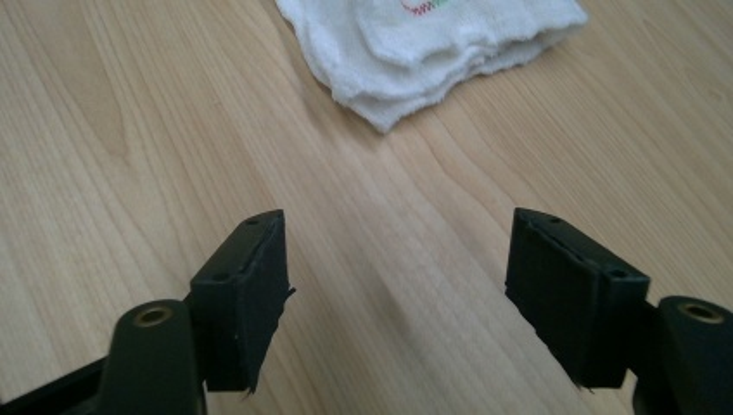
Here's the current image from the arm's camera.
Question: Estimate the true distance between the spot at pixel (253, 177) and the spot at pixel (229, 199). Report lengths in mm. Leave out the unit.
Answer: 12

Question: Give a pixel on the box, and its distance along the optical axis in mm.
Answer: box not found

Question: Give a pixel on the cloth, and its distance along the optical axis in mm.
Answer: (433, 47), 158 mm

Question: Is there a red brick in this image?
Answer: no

